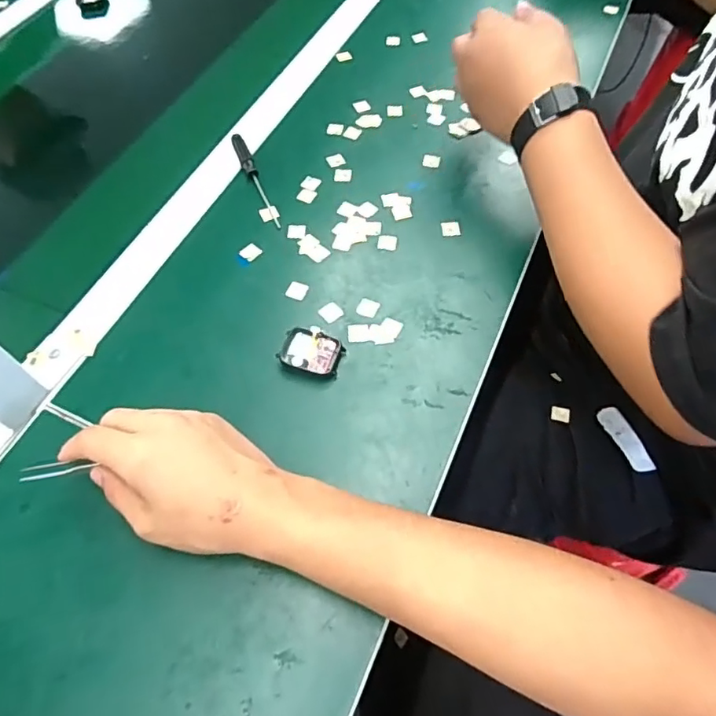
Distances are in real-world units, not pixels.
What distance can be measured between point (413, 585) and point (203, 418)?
6.55 inches

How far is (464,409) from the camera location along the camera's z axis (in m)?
0.40

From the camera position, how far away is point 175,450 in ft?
1.06

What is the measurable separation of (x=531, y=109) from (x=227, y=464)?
0.33m

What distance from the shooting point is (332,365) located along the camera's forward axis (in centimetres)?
41.8

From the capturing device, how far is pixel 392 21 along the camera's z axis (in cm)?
66.4

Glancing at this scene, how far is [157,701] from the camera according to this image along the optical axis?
12.47 inches

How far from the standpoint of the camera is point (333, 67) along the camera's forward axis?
62.3 cm

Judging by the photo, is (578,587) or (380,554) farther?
(380,554)

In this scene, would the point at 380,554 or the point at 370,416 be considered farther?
the point at 370,416

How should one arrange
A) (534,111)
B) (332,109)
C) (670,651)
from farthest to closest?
1. (332,109)
2. (534,111)
3. (670,651)

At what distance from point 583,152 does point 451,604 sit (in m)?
0.31

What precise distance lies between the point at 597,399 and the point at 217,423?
34.6cm

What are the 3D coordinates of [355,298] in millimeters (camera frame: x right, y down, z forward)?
(-2, -51, 456)

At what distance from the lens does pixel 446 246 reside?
481 mm

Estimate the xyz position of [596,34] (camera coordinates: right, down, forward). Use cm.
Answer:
(29.2, -39.8, 66.5)

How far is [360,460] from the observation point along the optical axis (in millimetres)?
383

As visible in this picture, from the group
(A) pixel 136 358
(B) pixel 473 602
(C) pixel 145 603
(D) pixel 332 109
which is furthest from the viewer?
(D) pixel 332 109

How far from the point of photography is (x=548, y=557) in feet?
0.96

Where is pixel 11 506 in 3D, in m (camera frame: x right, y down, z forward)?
(-0.243, 0.104, 0.374)

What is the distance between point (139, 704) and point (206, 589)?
0.07 metres

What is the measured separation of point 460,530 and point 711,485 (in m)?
0.28

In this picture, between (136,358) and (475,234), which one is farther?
(475,234)
